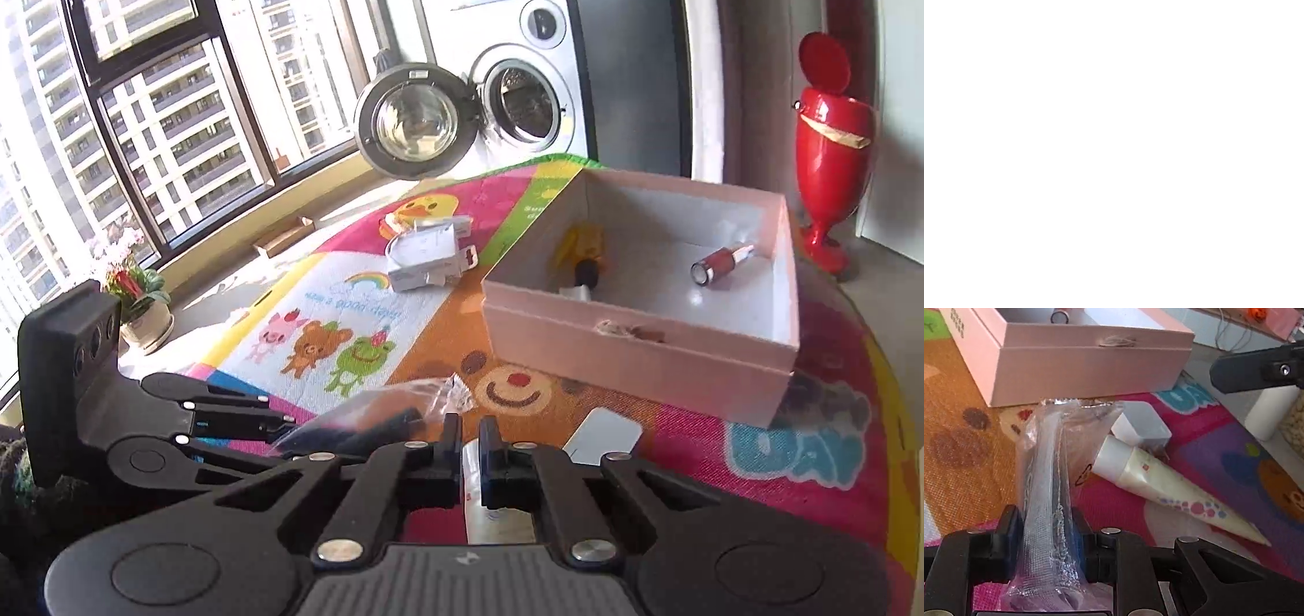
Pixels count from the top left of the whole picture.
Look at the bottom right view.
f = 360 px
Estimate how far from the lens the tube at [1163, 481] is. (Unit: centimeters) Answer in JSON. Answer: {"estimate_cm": 21.6}
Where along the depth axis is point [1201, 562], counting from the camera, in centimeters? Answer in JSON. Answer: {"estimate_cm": 9.1}
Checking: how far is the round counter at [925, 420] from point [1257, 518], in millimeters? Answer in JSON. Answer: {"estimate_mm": 257}
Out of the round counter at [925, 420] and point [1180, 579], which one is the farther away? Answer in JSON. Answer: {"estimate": "round counter at [925, 420]"}
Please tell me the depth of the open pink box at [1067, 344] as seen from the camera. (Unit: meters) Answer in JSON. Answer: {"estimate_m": 0.245}
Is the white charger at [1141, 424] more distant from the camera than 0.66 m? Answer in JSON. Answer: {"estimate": false}
